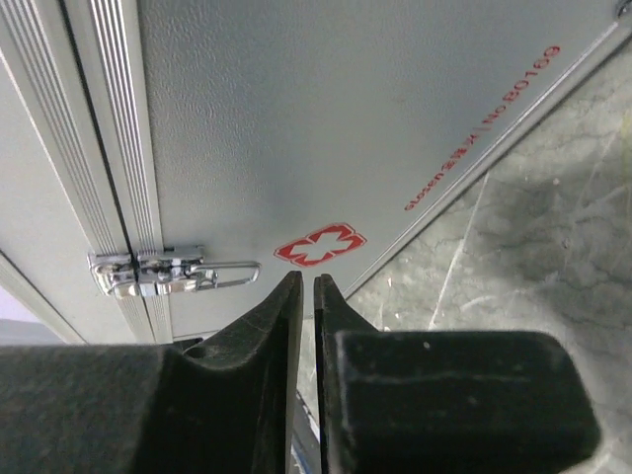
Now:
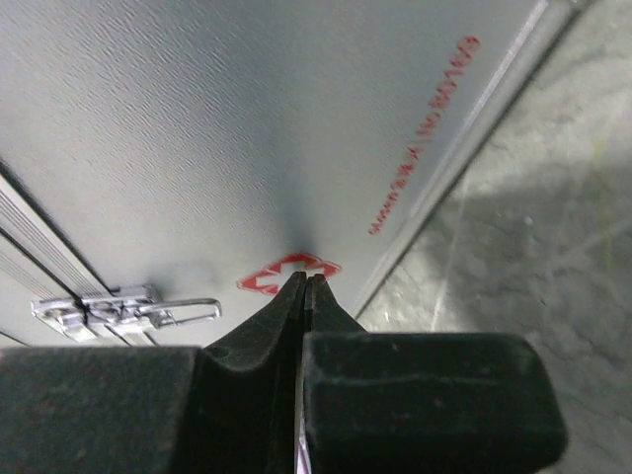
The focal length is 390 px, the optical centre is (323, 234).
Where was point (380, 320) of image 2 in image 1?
[381, 286]
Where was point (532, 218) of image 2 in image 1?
[560, 179]
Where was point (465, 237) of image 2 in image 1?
[489, 200]
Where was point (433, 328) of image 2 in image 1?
[445, 285]
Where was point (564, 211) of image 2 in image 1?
[591, 172]
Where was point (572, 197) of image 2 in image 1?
[599, 159]
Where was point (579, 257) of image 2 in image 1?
[602, 206]
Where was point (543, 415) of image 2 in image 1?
on the gripper
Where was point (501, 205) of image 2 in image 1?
[529, 171]
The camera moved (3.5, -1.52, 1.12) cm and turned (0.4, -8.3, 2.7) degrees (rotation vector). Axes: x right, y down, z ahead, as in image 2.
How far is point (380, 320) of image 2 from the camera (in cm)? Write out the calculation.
Same point in image 1: (381, 286)
Lens distortion: small
With the camera's turn undone = (381, 286) rotated by (-0.4, 8.3, -2.7) degrees = (443, 286)
Shift in x = 443 - 380 = 63 px
Pixels from centre = 443 - 323 = 120 px
Depth = (focal length · move right - pixels from centre · move ahead) / shift = (390 · 3.5 - 120 · 1.12) / 63 = (1365 - 134.4) / 63 = 1230.6 / 63 = 19.5 cm
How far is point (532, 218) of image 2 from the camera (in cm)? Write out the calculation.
Same point in image 1: (560, 179)
Lens distortion: small
With the camera's turn undone = (560, 179) rotated by (-0.4, 8.3, -2.7) degrees = (642, 162)
Shift in x = 642 - 532 = 110 px
Pixels from centre = 642 - 323 = 319 px
Depth = (focal length · move right - pixels from centre · move ahead) / shift = (390 · 3.5 - 319 · 1.12) / 110 = (1365 - 357.28) / 110 = 1007.72 / 110 = 9.2 cm
